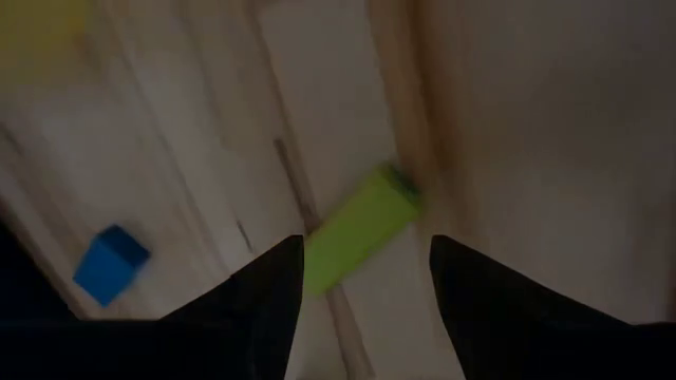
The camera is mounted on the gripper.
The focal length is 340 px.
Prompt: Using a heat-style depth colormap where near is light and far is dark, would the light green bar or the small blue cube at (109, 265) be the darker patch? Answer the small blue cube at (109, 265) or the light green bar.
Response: the small blue cube

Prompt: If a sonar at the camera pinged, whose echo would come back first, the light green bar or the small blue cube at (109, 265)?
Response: the light green bar

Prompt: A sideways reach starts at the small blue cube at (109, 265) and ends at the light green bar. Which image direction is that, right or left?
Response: right

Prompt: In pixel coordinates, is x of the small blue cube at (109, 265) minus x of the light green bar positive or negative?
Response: negative

